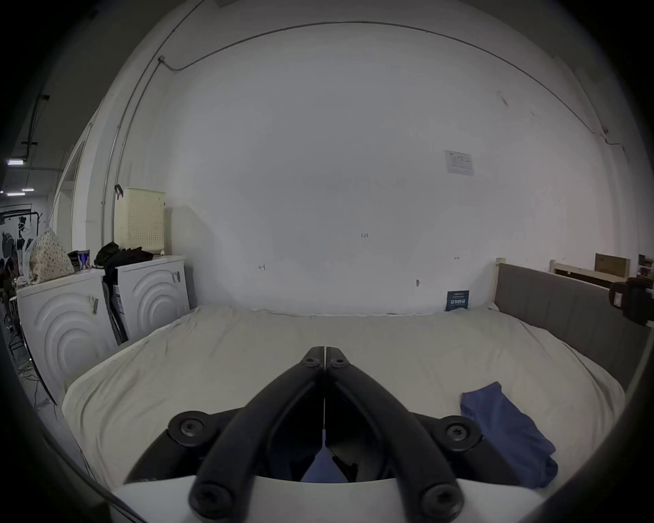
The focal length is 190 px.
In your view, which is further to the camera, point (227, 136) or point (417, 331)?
point (227, 136)

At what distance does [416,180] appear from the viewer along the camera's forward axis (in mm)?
1040

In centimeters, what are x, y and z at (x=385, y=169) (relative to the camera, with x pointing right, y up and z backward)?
(35.0, 56.3, -105.2)

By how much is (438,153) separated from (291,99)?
3.499ft

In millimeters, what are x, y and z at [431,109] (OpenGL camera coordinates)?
(728, 1073, -948)

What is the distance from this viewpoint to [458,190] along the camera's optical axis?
1013 millimetres

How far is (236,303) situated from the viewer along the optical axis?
1.259 m

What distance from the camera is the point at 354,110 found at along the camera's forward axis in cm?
101.2

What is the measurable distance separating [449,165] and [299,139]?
98.7cm

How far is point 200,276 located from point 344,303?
3.564 ft

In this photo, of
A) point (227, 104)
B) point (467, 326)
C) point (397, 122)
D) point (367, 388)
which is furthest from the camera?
point (227, 104)

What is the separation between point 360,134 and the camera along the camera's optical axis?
1036mm

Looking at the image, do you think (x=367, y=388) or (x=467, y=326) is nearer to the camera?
(x=367, y=388)

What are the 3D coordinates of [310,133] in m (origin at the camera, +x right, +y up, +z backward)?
(-0.106, 0.823, -1.065)

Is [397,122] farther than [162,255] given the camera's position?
No

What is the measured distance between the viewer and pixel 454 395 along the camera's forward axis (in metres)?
0.393

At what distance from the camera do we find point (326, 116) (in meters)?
1.037

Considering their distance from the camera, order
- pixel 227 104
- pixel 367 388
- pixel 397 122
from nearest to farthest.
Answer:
pixel 367 388, pixel 397 122, pixel 227 104

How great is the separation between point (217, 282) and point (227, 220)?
0.448 m

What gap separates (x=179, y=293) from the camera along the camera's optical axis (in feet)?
3.552

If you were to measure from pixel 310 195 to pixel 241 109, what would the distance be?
94.3 cm

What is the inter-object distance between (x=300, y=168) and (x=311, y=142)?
186 mm

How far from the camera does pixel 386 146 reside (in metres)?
1.030
